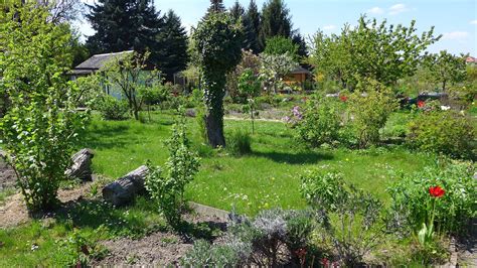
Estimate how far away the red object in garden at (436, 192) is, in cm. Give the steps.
Edges: (428, 191), (445, 191)
True size ≈ 17.3 cm
Apparent size = 445 - 428 = 17 px
Focal length ≈ 410 px
Depth = focal length × true size / apparent size = 410 × 17.3 / 17 = 417.2 cm
